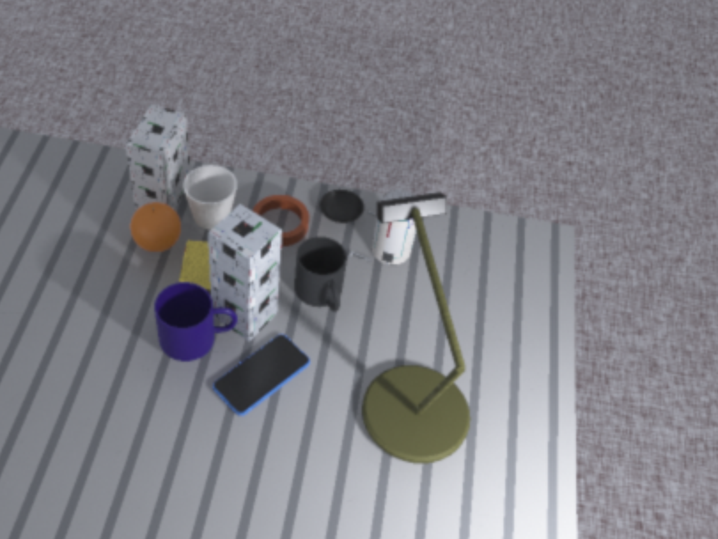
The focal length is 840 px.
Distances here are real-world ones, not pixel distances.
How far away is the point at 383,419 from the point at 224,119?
1.660m

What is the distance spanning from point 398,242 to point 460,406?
0.948 feet

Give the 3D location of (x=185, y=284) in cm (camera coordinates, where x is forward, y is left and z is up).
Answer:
(126.0, 26.4, -2.3)

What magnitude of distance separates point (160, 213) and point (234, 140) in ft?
4.267

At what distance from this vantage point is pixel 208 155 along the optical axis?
2.565 m

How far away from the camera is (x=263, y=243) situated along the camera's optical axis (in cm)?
116.7

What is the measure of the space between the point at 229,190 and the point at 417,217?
0.447 meters

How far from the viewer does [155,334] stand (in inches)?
51.19

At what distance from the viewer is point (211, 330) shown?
1266 mm

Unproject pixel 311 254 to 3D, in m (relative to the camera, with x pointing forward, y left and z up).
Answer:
(1.376, 0.080, 0.025)

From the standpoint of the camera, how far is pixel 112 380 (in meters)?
1.242

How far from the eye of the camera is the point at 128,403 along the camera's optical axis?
1.222 m

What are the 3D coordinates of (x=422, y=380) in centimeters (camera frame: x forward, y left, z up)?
(128.4, -9.4, -16.7)

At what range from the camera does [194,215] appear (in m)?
1.426

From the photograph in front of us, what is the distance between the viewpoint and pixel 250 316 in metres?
1.261

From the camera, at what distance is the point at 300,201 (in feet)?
4.830
